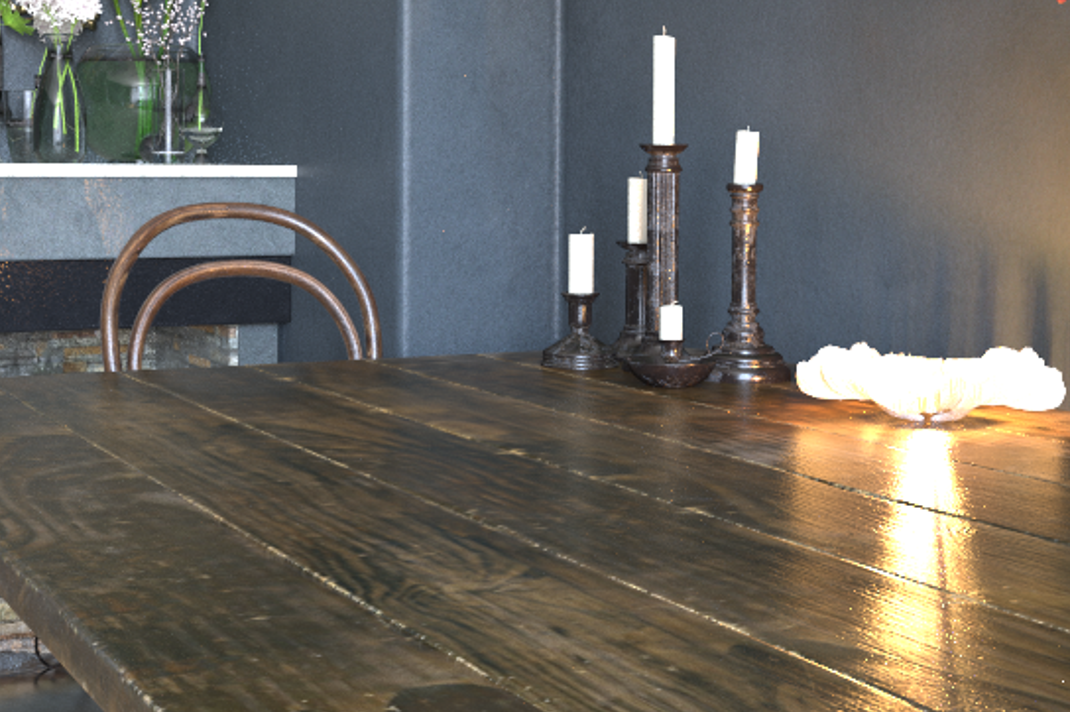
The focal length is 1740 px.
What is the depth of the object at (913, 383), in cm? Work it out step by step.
Edge pixels: (796, 381), (1065, 386)
Physical size ≈ 26.5 cm
Size in the image = √((1065 − 796)² + (386 − 381)²) = 269 px
Depth = focal length × physical size / size in the image = 1740 × 26.5 / 269 = 171.4 cm
